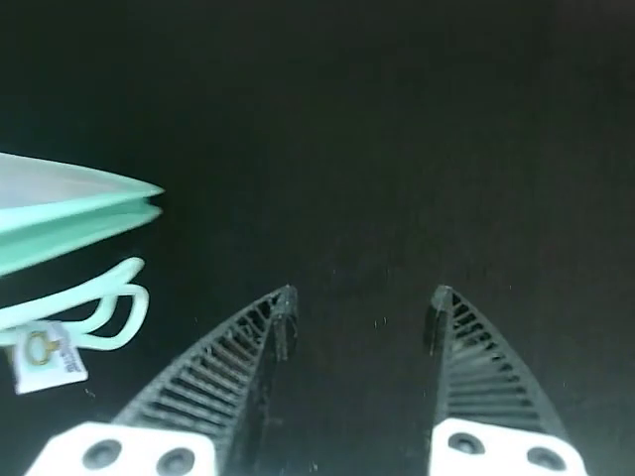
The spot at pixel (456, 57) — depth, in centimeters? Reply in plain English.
From the lens, the spot at pixel (456, 57) is about 31.8cm away.
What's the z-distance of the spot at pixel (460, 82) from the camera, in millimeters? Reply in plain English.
The camera sees the spot at pixel (460, 82) at a depth of 315mm.
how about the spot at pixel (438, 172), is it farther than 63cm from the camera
No.
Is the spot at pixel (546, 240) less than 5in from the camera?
No.
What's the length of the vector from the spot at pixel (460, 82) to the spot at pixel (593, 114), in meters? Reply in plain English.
The distance from the spot at pixel (460, 82) to the spot at pixel (593, 114) is 0.094m.
